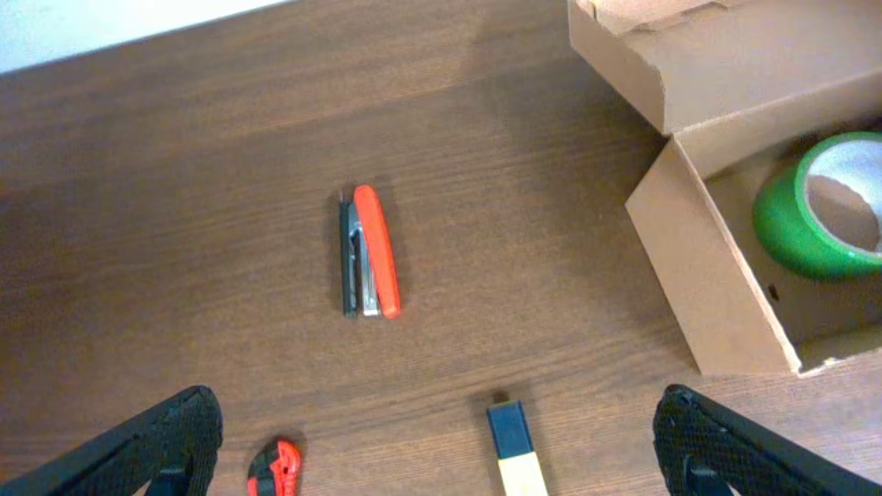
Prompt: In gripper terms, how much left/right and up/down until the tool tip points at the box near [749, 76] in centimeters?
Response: Right by 18.9 centimetres, up by 4.8 centimetres.

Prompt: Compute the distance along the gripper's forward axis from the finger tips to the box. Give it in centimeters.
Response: Approx. 22.1 centimetres.

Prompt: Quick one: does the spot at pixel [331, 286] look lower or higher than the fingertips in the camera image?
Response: Higher.

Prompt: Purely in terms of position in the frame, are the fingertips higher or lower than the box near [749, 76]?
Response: Lower.

